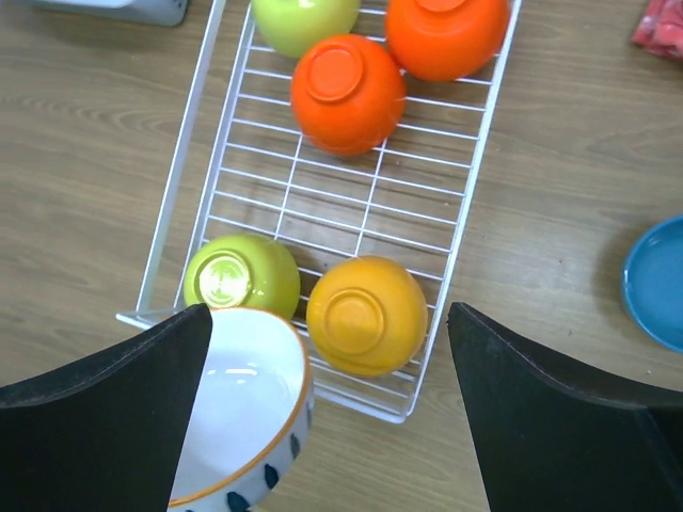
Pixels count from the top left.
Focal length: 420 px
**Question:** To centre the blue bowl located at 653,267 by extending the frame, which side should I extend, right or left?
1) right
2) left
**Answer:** 1) right

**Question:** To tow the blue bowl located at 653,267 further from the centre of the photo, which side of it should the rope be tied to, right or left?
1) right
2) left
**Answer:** 1) right

